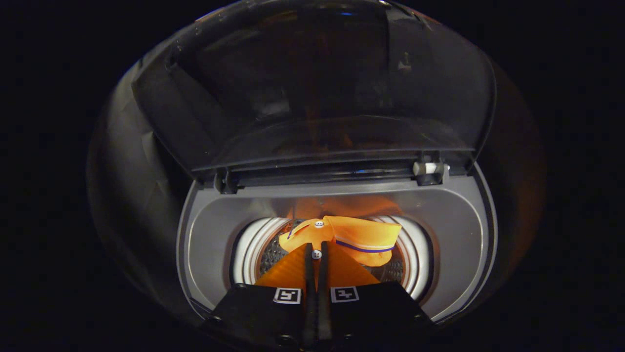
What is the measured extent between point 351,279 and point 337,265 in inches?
0.88

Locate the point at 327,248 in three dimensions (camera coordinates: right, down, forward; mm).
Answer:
(9, 72, 127)

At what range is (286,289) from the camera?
0.217 feet

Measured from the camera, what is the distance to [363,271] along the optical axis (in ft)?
0.298

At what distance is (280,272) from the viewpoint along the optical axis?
0.091 m

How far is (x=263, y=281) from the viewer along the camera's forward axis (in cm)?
7.7

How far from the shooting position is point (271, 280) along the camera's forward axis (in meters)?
0.080

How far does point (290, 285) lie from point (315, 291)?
16mm

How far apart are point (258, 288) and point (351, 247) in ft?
0.334

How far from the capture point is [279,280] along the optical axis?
0.081m

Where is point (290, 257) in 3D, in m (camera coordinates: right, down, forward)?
(-0.022, 0.076, 0.114)

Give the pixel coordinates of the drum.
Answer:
(254, 249)

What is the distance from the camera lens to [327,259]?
110 mm

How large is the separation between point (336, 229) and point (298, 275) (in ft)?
0.232

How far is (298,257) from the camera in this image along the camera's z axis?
0.379 ft
